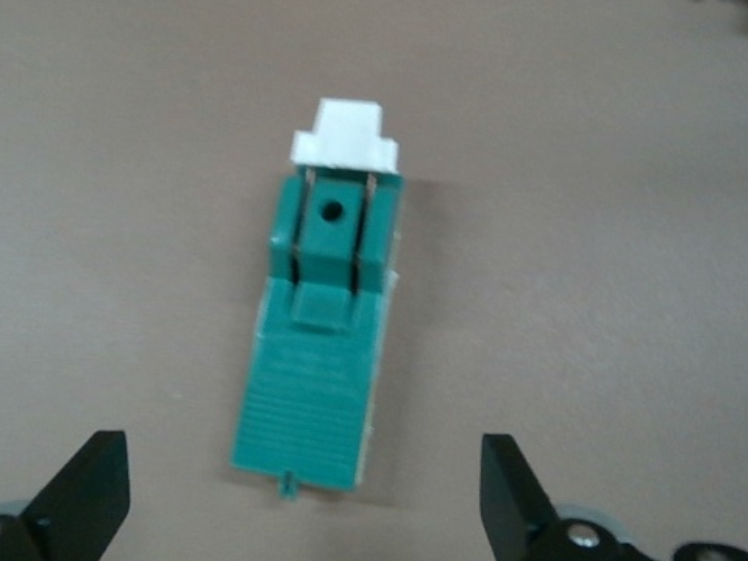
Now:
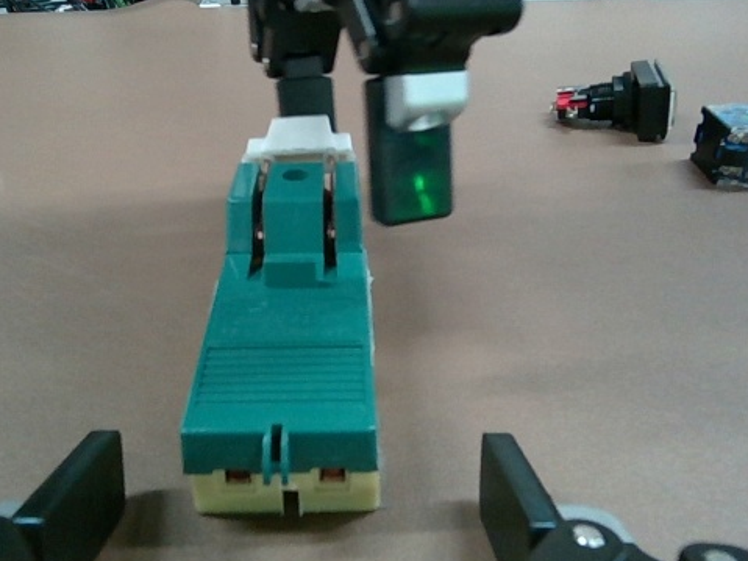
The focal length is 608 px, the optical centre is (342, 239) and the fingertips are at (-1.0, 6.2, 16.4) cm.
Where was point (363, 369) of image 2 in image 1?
[356, 433]
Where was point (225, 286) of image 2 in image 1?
[267, 317]
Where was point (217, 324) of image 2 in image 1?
[258, 364]
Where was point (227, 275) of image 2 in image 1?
[269, 303]
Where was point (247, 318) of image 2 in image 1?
[280, 361]
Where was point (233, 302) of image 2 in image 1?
[272, 340]
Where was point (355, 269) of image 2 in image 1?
[369, 317]
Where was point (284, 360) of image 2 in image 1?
[302, 412]
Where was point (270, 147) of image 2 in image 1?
[317, 157]
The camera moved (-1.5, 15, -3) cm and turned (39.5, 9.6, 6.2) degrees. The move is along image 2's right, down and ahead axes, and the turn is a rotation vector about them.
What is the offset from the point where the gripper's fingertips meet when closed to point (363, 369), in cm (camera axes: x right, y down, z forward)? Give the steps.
In image 1: (356, 433)
Lens distortion: small
With the camera's turn undone = (356, 433) rotated by (-39.5, -9.6, -6.2) degrees = (293, 1191)
Parallax in y = 1191 - 369 = 822 px
Pixels from centre = 1191 - 239 = 952 px
Depth = (focal length * move down - pixels from centre * move ahead) / parallax = (608 * 15 - 952 * (-3)) / 822 = (9120 - (-2856)) / 822 = 11976 / 822 = 14.6 cm
Right of the camera = (x - centre x) * depth / focal length = (363 - 342) * 14.6 / 608 = 0.5 cm
Down from the camera = (y - centre y) * depth / focal length = (369 - 239) * 14.6 / 608 = 3.1 cm
Offset = (right, down, depth) - fingertips = (0.5, 3.1, 14.6) - (-1.0, 6.2, 16.4) = (1.5, -3.1, -1.8) cm
If I closed now, would that point be between the fingertips? no
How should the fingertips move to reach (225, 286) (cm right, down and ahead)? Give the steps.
In image 1: (267, 317)
Lens distortion: small
With the camera's turn undone = (267, 317) rotated by (-39.5, -9.6, -6.2) degrees = (139, 929)
Parallax in y = 929 - 286 = 643 px
Pixels from centre = 929 - 239 = 690 px
Depth = (focal length * move down - pixels from centre * move ahead) / parallax = (608 * 15 - 690 * (-3)) / 643 = (9120 - (-2070)) / 643 = 11190 / 643 = 17.4 cm
Right of the camera = (x - centre x) * depth / focal length = (225 - 342) * 17.4 / 608 = -3.3 cm
Down from the camera = (y - centre y) * depth / focal length = (286 - 239) * 17.4 / 608 = 1.3 cm
Offset = (right, down, depth) - fingertips = (-3.3, 1.3, 17.4) - (-1.0, 6.2, 16.4) = (-2.3, -4.9, 1.0) cm
If I closed now, would that point be between the fingertips? no
